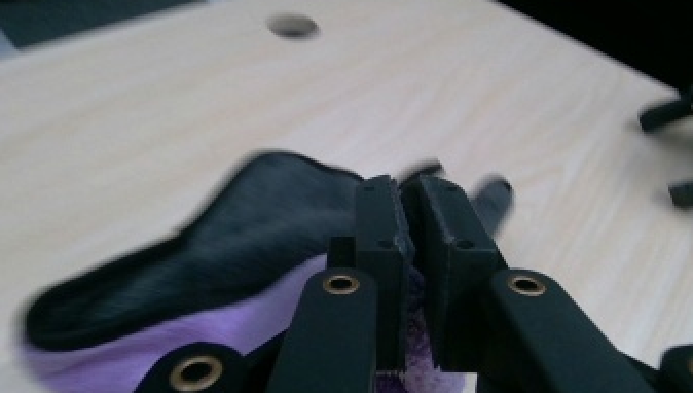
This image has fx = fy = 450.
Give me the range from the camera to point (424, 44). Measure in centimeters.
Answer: 44.7 centimeters.
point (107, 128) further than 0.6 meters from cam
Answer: No.
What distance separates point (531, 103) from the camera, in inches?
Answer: 15.7 inches.
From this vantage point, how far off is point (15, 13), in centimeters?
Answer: 164.4 centimeters.
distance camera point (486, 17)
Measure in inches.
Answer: 19.8 inches.
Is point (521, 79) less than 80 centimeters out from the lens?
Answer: Yes.
